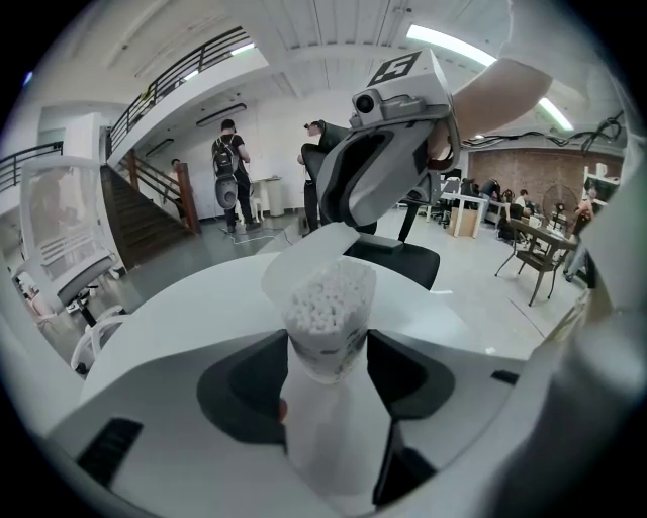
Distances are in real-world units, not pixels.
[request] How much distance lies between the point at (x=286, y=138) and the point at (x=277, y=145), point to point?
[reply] about 0.24 meters
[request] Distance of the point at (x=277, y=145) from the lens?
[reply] about 2.70 meters
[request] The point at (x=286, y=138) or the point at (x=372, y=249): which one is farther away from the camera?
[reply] the point at (x=286, y=138)
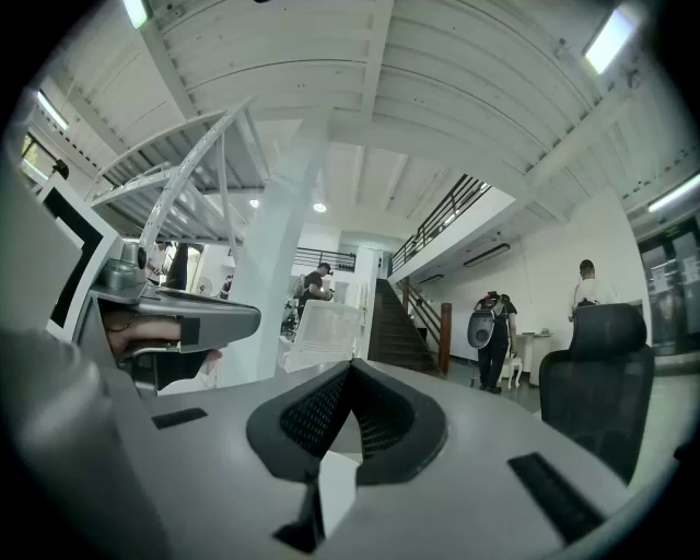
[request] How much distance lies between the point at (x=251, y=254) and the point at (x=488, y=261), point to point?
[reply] about 4.19 meters
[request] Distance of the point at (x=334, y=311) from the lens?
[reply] about 1.11 meters
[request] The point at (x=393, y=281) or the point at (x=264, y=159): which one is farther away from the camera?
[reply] the point at (x=393, y=281)
